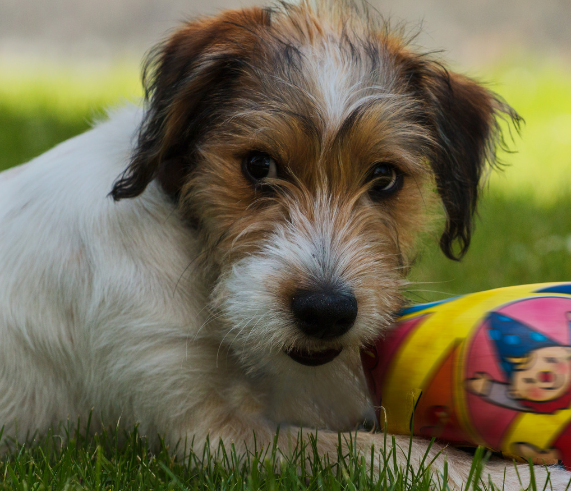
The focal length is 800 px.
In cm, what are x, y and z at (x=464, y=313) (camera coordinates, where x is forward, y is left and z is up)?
(288, -64, -24)

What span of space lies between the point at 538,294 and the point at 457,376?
0.43 m

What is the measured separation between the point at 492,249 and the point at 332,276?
361cm

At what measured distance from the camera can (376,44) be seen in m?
3.40

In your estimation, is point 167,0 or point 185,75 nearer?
point 185,75

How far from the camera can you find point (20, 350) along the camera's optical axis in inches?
130

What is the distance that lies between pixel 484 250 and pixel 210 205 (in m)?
3.49

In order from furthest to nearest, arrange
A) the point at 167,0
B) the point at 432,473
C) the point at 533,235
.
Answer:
1. the point at 167,0
2. the point at 533,235
3. the point at 432,473

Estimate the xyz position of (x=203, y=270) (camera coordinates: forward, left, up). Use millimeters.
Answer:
(3130, 320, -96)

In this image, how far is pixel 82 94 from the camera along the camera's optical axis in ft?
33.8

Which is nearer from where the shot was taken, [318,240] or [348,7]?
[318,240]

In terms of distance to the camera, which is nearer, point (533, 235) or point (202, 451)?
point (202, 451)

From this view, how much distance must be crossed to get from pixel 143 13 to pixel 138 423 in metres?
10.5

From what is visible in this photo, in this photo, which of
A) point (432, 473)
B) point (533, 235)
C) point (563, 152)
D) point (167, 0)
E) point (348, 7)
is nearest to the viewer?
point (432, 473)

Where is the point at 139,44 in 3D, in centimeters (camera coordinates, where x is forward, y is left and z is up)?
(1279, 232, 321)

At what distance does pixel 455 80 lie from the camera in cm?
366

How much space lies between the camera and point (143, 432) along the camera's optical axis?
3191 mm

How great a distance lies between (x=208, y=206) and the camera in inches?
123

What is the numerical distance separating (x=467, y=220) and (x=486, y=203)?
366 centimetres

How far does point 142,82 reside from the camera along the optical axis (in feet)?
11.1

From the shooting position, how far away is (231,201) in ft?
10.2

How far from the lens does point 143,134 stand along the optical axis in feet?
10.4

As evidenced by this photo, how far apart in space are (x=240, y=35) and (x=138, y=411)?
1.55 m
